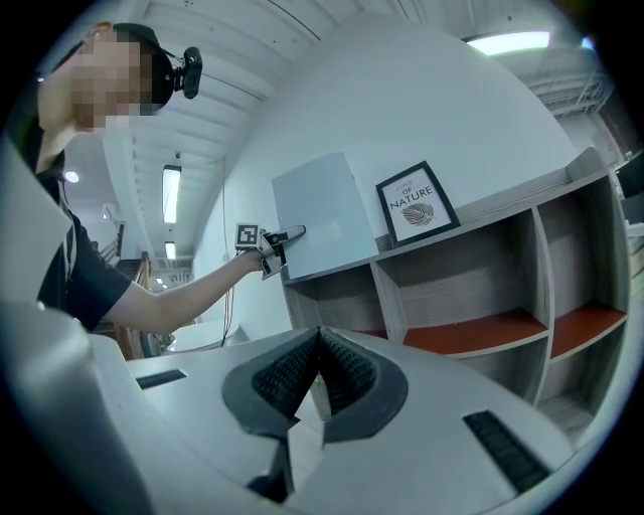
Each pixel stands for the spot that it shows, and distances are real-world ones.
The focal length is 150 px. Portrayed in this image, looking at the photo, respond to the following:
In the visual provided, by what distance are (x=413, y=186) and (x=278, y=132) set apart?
2.793 ft

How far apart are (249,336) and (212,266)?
1.13m

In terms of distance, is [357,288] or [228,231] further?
[228,231]

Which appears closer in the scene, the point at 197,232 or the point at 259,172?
the point at 259,172

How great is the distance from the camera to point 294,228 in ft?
1.32

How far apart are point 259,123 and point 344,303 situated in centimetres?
138.8

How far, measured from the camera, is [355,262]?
324 millimetres

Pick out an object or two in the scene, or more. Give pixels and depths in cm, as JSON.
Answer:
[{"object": "board", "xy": [322, 212], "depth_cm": 40.1}]

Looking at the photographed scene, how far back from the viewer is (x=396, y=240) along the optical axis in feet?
1.08

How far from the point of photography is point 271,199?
76.8cm

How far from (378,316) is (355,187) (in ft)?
1.22

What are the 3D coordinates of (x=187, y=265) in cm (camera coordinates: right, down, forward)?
(-405.0, 32.3, 368.3)

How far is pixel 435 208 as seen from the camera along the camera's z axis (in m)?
0.28

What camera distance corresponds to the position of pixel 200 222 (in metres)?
2.26

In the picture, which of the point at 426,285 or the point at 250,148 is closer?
the point at 426,285

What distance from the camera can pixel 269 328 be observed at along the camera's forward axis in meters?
0.82

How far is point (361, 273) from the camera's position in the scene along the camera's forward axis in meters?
0.45

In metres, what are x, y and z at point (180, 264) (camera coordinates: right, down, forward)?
(-4.170, 0.286, 3.508)
